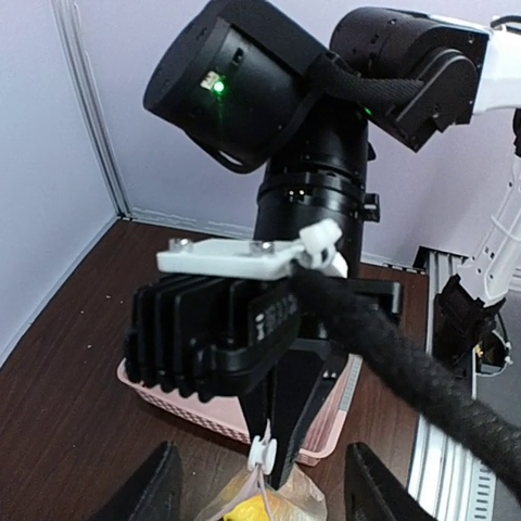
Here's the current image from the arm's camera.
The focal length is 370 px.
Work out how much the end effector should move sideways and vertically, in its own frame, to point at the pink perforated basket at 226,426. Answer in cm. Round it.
It's 4 cm to the left and 24 cm down.
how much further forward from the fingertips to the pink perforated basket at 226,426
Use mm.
228 mm or so.
